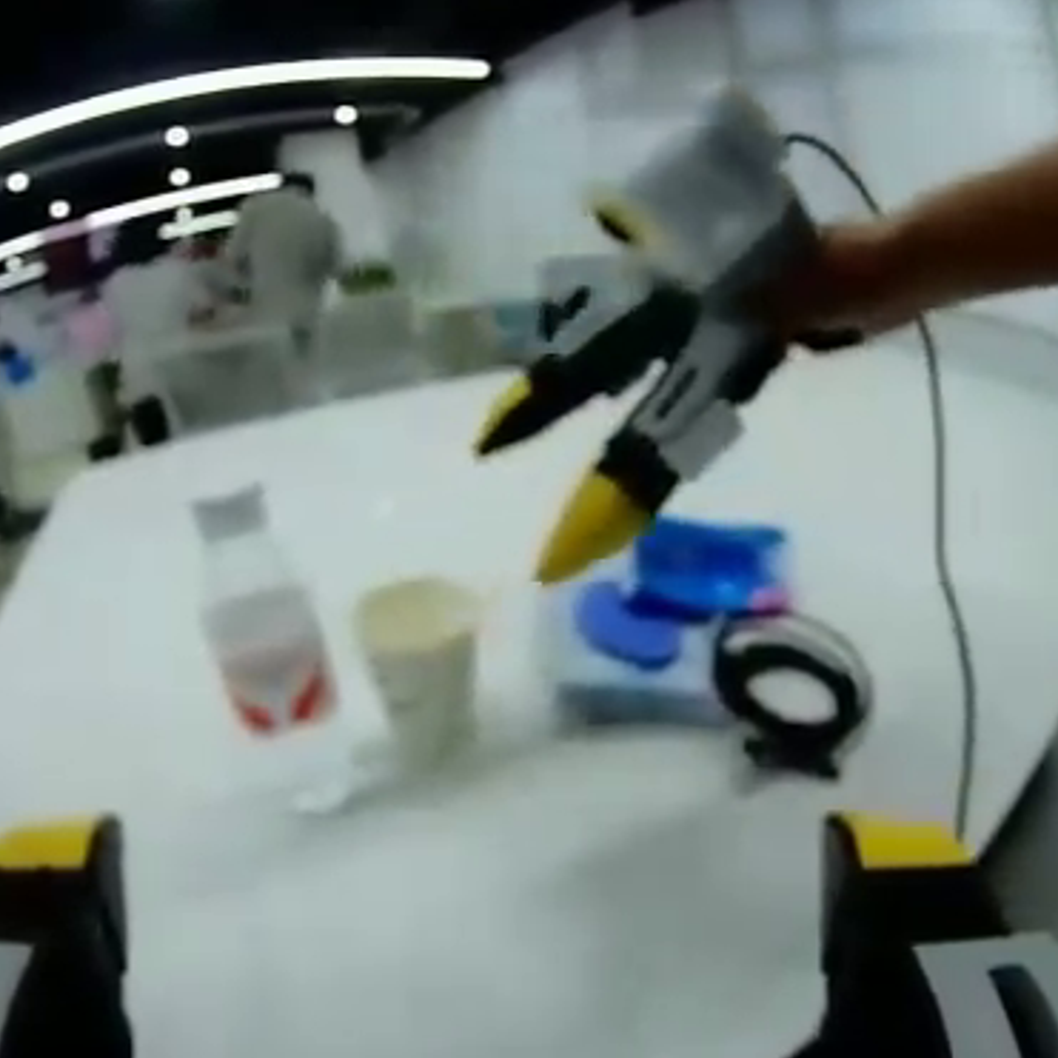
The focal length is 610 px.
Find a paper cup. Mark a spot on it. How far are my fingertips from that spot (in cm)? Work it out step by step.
Where the fingertips would meet: pixel (459, 807), depth ≈ 12.4 cm
Paper cup: pixel (414, 625), depth ≈ 31.1 cm
Ahead = object depth - fingertip depth = 31.1 - 12.4 = 18.7 cm
Right of the fingertips ≈ -2.6 cm
Down from the fingertips ≈ -2.4 cm
Distance = √(ahead² + right² + down²) = √(18.7² + (-2.6)² + (-2.4)²) = 19.0 cm
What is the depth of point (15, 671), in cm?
42.5
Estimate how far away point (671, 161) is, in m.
0.165
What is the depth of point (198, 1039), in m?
0.182
